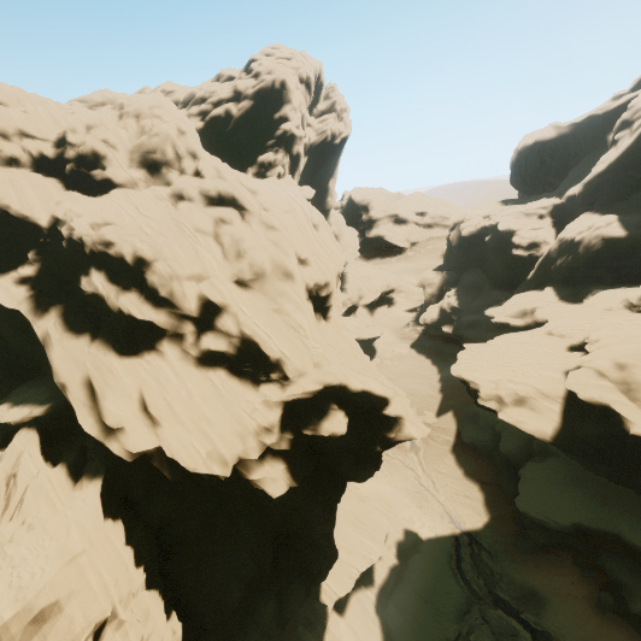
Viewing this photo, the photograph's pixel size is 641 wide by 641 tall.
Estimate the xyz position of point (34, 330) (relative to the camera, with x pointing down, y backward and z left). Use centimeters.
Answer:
(65, -2571, 1970)

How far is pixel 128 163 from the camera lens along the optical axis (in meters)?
32.3

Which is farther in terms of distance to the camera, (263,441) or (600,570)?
(600,570)

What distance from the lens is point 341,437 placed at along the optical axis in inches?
978

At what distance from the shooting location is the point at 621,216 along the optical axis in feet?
155

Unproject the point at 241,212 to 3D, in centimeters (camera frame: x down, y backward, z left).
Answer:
(-898, -3105, 657)

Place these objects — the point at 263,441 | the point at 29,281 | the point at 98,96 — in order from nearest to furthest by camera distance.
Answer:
the point at 263,441 < the point at 29,281 < the point at 98,96

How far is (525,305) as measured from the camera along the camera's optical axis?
4913 cm

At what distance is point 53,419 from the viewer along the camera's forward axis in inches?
918

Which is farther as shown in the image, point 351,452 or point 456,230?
point 456,230

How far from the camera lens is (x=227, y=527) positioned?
24.5 meters

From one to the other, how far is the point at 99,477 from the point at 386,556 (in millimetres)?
27904

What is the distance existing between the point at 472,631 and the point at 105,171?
48287mm

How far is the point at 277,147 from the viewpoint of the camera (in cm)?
4537

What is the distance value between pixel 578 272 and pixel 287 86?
42.5m

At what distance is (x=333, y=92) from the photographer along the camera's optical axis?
59.1m

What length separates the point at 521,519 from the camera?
40.1 metres

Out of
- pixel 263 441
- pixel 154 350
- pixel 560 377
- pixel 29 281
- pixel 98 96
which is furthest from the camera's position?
pixel 98 96

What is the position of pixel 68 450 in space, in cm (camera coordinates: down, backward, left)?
(767, -2296, 1514)

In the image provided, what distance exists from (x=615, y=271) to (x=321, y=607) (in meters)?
46.6

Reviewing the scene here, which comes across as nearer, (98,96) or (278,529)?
(278,529)

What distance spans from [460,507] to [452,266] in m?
44.1

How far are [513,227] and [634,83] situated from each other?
29989 millimetres
